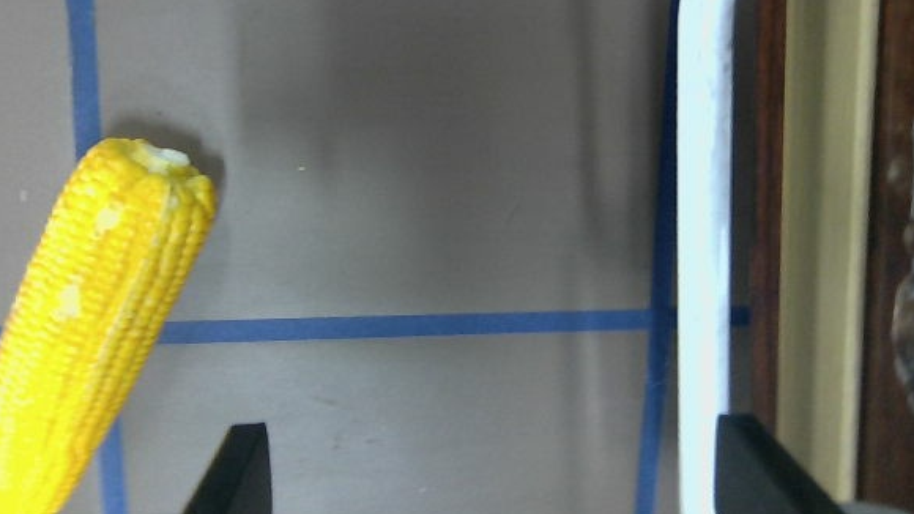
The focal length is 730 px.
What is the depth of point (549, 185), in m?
0.315
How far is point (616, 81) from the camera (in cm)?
31.1
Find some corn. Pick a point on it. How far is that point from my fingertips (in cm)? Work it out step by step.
Where the fingertips would meet: at (486, 435), depth: about 16.0 cm
Corn: at (133, 213), depth: about 24.7 cm
Forward = object depth - fingertip depth = 24.7 - 16.0 = 8.7 cm
Right of the fingertips: about -11.2 cm
Down from the fingertips: about -4.4 cm
Total distance = sqrt(forward^2 + right^2 + down^2) = sqrt(8.7^2 + (-11.2)^2 + (-4.4)^2) = 14.8 cm
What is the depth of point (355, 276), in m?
0.310
